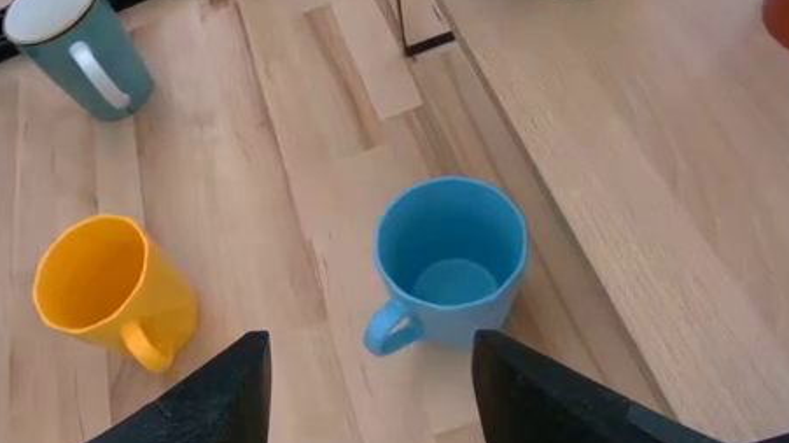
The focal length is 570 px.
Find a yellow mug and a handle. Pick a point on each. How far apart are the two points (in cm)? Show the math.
Yellow mug: at (102, 267), depth ≈ 43.1 cm
Handle: at (116, 98), depth ≈ 55.2 cm
Offset across the image ≈ 16.5 cm
Depth offset = 55.2 − 43.1 = 12.1 cm
Straight-line distance = √(offset across the image² + depth offset²) = √(16.5² + 12.1²) = 20.5 cm
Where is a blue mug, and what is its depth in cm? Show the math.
Position in the image: (452, 233)
Edges: (440, 346), (460, 177)
Size in the image = √((460 − 440)² + (346 − 177)²) = 170 px
Physical size ≈ 10.9 cm
Distance from the camera = focal length × physical size / size in the image = 570 × 10.9 / 170 = 36.5 cm
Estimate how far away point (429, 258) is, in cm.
40.8
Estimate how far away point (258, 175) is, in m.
0.51
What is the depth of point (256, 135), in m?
0.54
